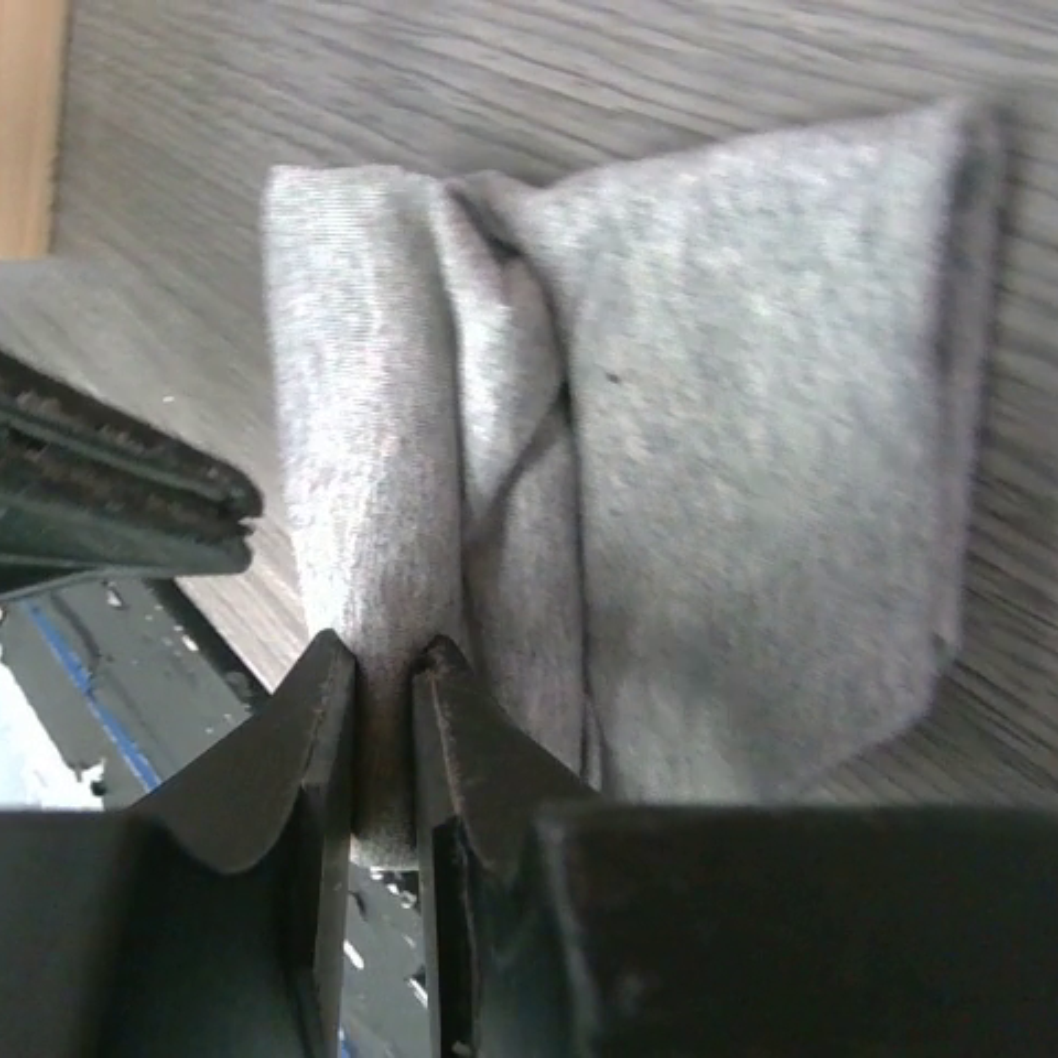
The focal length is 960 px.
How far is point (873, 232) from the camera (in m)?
0.099
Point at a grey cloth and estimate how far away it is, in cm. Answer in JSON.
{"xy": [629, 369], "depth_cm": 12.4}
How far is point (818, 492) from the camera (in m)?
0.111
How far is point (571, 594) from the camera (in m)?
0.139
